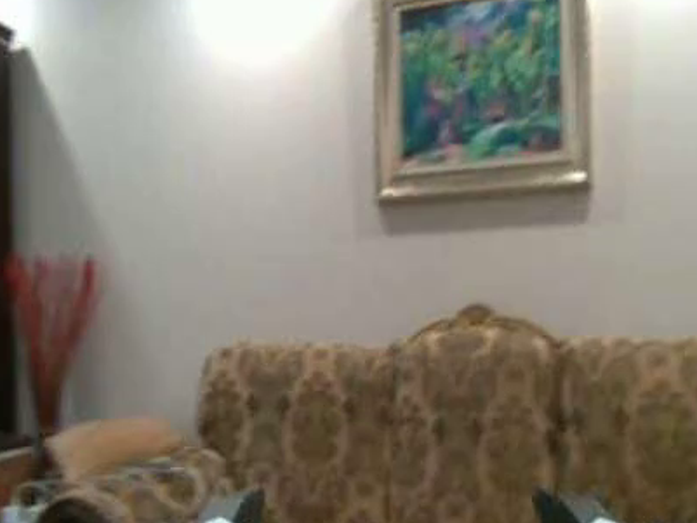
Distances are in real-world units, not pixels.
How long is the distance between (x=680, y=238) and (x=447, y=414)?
966 millimetres

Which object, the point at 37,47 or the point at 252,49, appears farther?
the point at 37,47

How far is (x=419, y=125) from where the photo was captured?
2.276m

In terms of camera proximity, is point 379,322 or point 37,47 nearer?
point 379,322

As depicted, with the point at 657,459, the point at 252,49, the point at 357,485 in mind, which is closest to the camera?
the point at 657,459

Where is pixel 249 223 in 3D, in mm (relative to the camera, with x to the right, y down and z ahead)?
(-424, -120, 2469)

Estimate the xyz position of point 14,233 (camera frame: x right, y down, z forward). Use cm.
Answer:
(-164.1, -9.9, 284.7)

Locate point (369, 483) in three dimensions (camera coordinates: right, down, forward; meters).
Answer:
(0.071, 0.566, 1.879)

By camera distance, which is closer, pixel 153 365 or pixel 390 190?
pixel 390 190

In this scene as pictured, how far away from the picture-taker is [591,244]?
205.7cm

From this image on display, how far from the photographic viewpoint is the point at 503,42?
2185mm

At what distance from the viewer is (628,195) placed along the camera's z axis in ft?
6.658

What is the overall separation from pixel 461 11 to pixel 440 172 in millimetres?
473

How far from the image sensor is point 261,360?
209.9 centimetres

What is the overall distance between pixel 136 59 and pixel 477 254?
1.700 metres

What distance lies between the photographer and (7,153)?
2822 millimetres

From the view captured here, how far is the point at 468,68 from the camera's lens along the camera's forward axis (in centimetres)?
222.5

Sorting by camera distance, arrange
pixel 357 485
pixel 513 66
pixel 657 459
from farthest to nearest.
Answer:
pixel 513 66
pixel 357 485
pixel 657 459

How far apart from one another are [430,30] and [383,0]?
0.693 feet

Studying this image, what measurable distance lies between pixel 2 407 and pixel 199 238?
3.883ft

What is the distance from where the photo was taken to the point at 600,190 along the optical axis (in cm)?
205.9

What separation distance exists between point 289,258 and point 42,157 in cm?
135.9

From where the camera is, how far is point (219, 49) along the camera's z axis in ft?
8.407
